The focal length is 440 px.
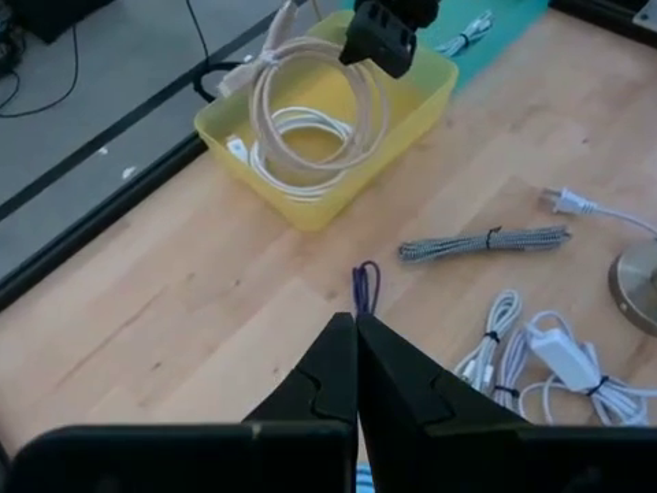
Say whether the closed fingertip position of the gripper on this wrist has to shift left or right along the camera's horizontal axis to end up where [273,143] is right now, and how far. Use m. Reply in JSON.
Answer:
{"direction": "left", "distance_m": 0.064}

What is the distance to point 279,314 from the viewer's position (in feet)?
1.45

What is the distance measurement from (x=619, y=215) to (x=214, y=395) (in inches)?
17.58

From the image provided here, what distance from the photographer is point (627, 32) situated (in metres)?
0.60

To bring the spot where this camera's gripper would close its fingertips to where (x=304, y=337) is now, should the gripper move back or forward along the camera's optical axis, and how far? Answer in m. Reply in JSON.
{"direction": "forward", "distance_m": 0.318}

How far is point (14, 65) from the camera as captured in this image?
6.608 feet

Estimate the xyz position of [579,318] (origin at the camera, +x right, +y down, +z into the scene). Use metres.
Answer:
(0.234, 0.067, 0.421)

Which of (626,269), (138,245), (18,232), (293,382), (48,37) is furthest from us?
(48,37)

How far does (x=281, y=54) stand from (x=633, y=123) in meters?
0.42

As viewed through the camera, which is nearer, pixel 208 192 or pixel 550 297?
pixel 550 297

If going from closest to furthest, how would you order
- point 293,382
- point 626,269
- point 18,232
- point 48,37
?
1. point 293,382
2. point 626,269
3. point 18,232
4. point 48,37

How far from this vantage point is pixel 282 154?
18.33 inches

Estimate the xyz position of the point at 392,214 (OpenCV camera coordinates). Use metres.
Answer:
(0.069, -0.035, 0.491)

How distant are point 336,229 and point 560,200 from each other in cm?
23.5

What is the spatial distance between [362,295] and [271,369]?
0.11 m

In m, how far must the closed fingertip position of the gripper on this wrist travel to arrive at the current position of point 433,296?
0.35

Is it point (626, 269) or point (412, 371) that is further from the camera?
point (626, 269)

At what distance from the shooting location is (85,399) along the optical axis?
41.0cm

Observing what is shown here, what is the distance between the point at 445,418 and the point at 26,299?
1.747ft

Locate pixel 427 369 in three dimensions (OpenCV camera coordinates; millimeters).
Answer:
(17, 21, 76)

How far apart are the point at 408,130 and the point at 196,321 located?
30.7cm

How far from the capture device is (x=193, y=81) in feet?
5.79

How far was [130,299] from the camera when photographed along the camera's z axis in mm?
457

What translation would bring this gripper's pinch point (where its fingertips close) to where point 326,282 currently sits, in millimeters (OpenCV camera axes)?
(-8, 17, 345)

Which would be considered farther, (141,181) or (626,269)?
(141,181)

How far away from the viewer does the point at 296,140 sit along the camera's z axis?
541 mm

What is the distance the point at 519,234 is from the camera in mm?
453
